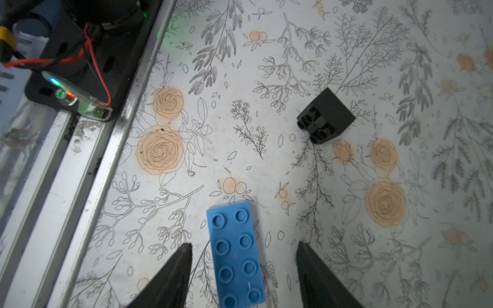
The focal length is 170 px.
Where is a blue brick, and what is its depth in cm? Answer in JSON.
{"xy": [233, 244], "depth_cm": 12.3}
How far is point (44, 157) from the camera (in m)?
0.139
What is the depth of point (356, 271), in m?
0.143
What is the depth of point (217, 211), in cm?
12.4
